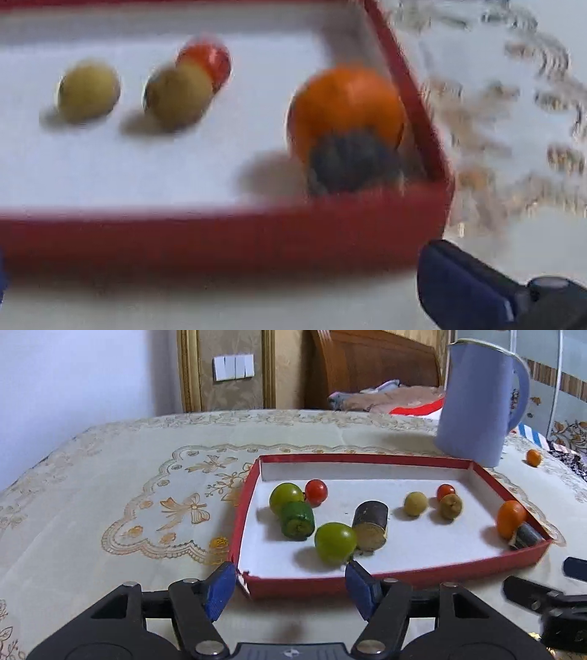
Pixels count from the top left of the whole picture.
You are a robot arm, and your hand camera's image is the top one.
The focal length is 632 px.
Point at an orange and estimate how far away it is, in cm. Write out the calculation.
Position in the image: (346, 107)
Edge pixels: (286, 119), (400, 102)
Span in the image = √((400 - 286)² + (119 - 102)²) = 115 px
Physical span ≈ 4.3 cm
Distance from the camera = focal length × physical span / span in the image = 632 × 4.3 / 115 = 23.6 cm
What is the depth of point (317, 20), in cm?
34.6
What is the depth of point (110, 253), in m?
0.189
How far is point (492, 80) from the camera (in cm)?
29.8
